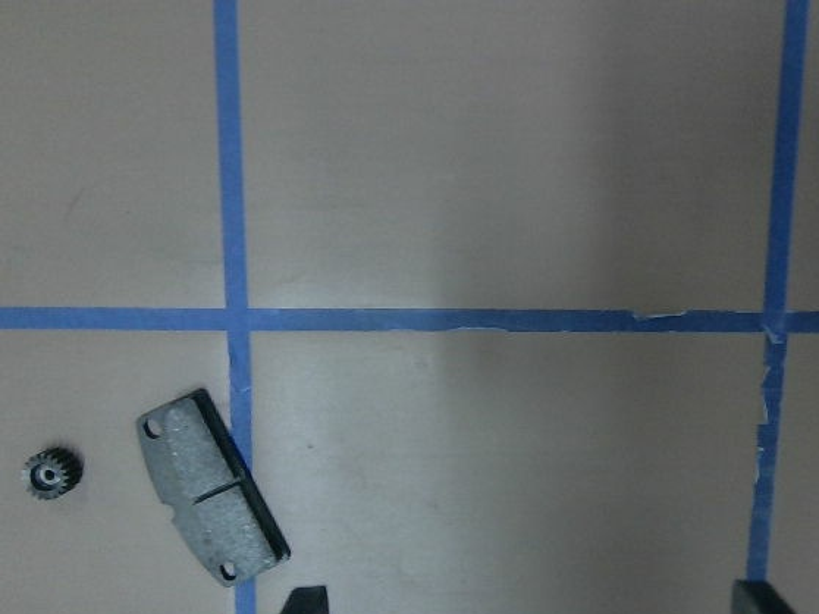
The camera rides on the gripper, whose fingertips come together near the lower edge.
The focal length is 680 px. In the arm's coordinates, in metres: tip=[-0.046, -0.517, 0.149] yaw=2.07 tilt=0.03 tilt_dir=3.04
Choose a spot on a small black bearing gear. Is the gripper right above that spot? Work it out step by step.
Small black bearing gear: pixel (53, 470)
Spot straight below the gripper: (497, 450)
Error right in the picture ≈ -0.201 m
Error up in the picture ≈ -0.003 m
Picture right, in the arm's axes = (cos(yaw), sin(yaw)) = (cos(2.07), sin(2.07)) = (-0.479, 0.878)
Picture up, in the arm's axes = (-sin(yaw), cos(yaw)) = (-0.878, -0.479)
Move = error right × picture right + error up × picture up = -0.201 × (-0.479, 0.878) + (-0.003) × (-0.878, -0.479) = (0.099, -0.175) m
New position = tip + move = (-0.046, -0.517) + (0.099, -0.175) = (0.053, -0.692) m
Length of the move = √(0.099² + (-0.175)²) = 0.201 m
Lined up (within 0.02 m)? 0.201 ≥ 0.02, so no
